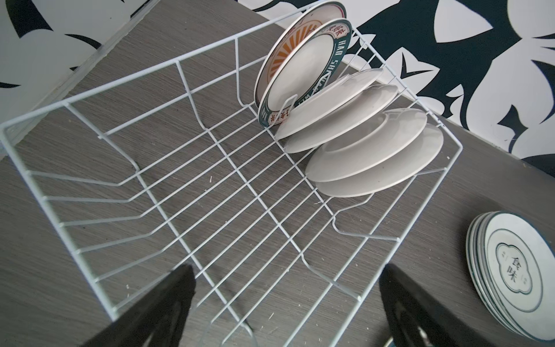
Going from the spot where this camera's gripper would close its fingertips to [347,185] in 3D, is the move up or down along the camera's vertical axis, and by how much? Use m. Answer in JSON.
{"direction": "up", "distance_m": 0.029}

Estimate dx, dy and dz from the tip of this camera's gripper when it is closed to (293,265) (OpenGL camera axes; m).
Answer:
(0.016, -0.090, -0.202)

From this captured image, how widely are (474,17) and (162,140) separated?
604 mm

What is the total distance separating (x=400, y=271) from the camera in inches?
3.12

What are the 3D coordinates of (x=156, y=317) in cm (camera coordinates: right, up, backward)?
(-5.1, -5.7, -7.8)

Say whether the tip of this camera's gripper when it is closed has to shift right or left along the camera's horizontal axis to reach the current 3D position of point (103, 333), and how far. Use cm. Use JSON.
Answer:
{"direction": "left", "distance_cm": 5.9}

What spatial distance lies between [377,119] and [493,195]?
1.541 ft

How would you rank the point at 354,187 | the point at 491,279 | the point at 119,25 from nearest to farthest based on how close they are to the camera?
the point at 354,187 < the point at 491,279 < the point at 119,25

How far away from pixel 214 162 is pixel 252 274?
17.1 cm

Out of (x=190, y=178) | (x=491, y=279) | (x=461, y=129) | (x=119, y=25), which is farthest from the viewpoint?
(x=461, y=129)

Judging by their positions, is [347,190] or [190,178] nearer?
[347,190]

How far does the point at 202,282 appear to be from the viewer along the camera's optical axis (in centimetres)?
26.2

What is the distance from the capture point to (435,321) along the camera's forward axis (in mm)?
58

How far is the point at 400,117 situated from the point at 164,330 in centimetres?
26.8

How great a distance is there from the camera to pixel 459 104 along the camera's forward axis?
51.2cm

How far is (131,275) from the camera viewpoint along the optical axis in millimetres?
247

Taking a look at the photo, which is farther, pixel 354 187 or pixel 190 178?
pixel 190 178

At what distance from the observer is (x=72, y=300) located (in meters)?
0.23

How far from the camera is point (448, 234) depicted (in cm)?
39.3

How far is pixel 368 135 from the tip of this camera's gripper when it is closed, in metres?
0.19

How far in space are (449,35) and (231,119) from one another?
477 mm

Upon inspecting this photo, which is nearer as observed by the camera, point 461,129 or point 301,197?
point 301,197

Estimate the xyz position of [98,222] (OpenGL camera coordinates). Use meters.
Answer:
(-0.243, -0.068, -0.255)

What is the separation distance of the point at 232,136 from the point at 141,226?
0.18 metres

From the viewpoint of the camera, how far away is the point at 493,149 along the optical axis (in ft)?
1.72

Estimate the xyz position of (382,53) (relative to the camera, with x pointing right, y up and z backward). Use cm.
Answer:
(24.3, 26.0, -47.2)

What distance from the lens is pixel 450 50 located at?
42.3 centimetres
